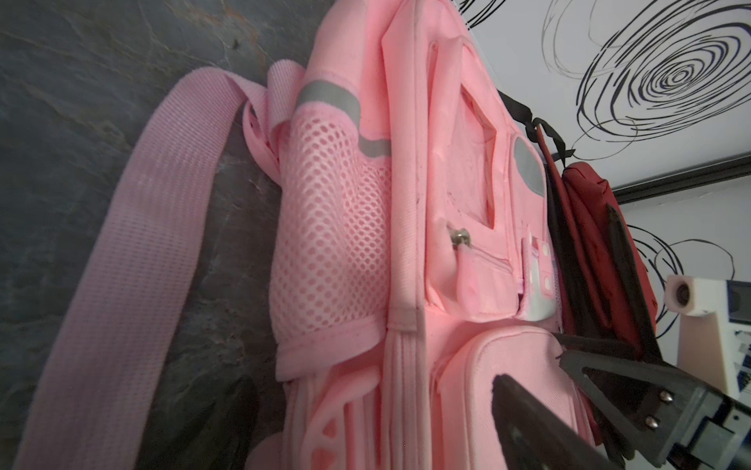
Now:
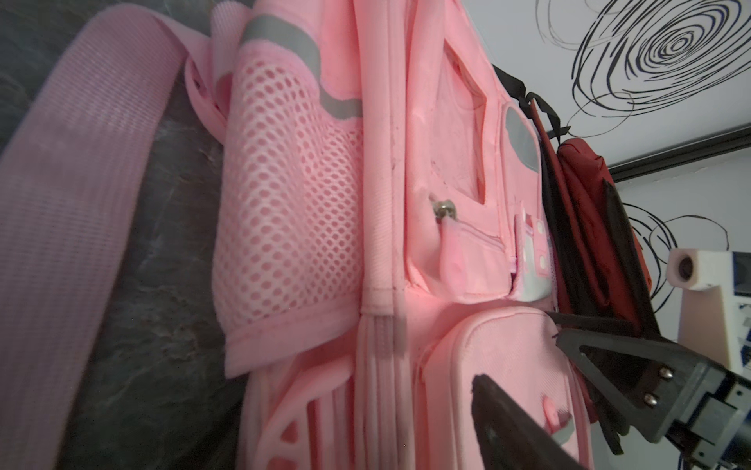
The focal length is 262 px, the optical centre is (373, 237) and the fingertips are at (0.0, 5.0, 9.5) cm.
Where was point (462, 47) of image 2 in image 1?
[476, 88]
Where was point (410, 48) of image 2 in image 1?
[431, 95]
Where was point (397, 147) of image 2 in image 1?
[420, 183]
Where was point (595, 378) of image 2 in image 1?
[598, 400]
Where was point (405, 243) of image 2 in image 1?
[425, 267]
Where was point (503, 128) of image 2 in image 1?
[512, 157]
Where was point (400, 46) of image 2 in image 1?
[424, 95]
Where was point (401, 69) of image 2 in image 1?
[424, 115]
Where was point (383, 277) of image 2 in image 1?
[408, 298]
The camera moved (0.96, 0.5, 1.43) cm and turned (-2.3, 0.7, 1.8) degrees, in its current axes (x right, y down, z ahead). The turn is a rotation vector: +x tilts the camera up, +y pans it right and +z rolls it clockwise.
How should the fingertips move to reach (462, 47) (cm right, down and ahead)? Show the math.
In image 1: (476, 88)
Lens distortion: small
With the camera's turn undone = (476, 88) rotated by (2.3, -0.7, -1.8) degrees = (470, 71)
Disparity in y = 71 - 47 = 24 px
Pixels from centre = 71 - 237 = -166 px
Depth = (focal length * move down - pixels from centre * move ahead) / disparity = (262 * 0.5 - (-166) * 1.43) / 24 = (131 - (-237.38)) / 24 = 368.38 / 24 = 15.3 cm
Right of the camera ≈ 5.2 cm
Down from the camera ≈ -10.4 cm
Offset = (right, down, depth) - fingertips = (5.2, -10.4, 15.3) - (0.0, 5.0, 9.5) = (5.2, -15.4, 5.8) cm
Between the fingers? no
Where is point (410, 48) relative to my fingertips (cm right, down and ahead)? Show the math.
In image 1: (431, 95)
Lens distortion: small
With the camera's turn undone = (431, 95) rotated by (2.3, -0.7, -1.8) degrees = (424, 80)
Disparity in y = 80 - 48 = 32 px
Pixels from centre = 80 - 237 = -157 px
Depth = (focal length * move down - pixels from centre * move ahead) / disparity = (262 * 0.5 - (-157) * 1.43) / 32 = (131 - (-224.51)) / 32 = 355.51 / 32 = 11.1 cm
Right of the camera ≈ 1.6 cm
Down from the camera ≈ -7.5 cm
Offset = (right, down, depth) - fingertips = (1.6, -7.5, 11.1) - (0.0, 5.0, 9.5) = (1.6, -12.5, 1.6) cm
Between the fingers? no
